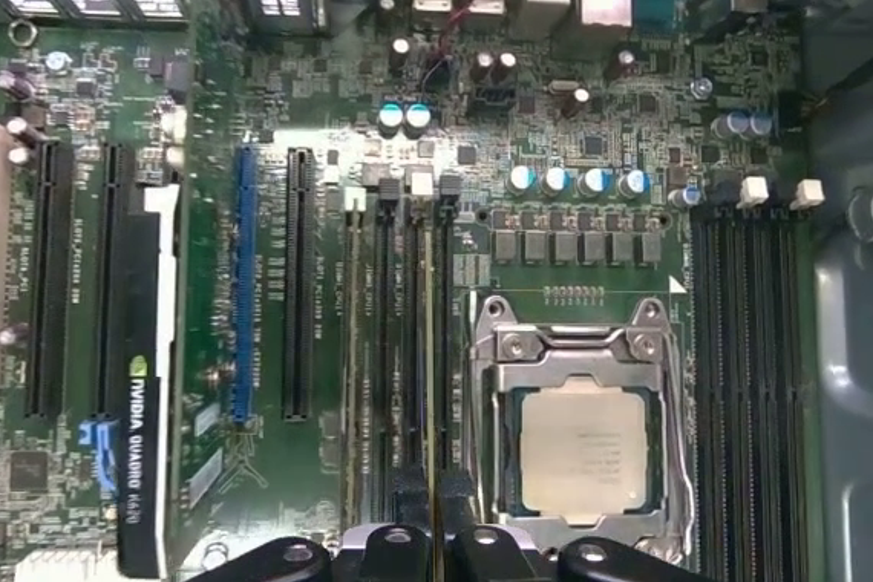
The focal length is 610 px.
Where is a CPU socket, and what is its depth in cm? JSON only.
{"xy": [581, 423], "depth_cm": 20.3}
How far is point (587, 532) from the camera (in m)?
0.197
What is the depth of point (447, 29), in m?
0.193
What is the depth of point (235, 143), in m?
0.184
